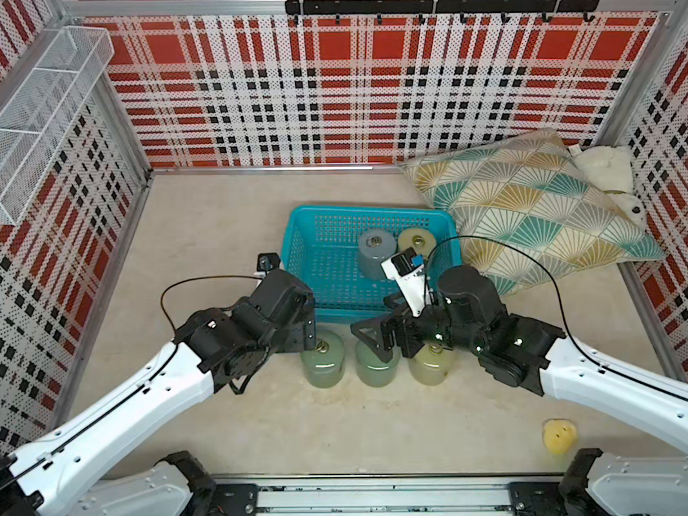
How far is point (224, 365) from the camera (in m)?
0.514
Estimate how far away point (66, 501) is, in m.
0.395
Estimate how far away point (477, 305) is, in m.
0.576
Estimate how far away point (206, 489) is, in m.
0.655
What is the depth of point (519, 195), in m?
0.953
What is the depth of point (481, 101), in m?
1.145
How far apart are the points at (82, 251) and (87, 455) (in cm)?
69.4
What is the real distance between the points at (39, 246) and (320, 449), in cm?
62.7
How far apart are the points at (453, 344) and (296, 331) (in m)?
0.226
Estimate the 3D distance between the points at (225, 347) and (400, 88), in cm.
78.3
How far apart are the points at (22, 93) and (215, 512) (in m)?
0.735
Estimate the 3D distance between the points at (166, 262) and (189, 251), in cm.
5.4
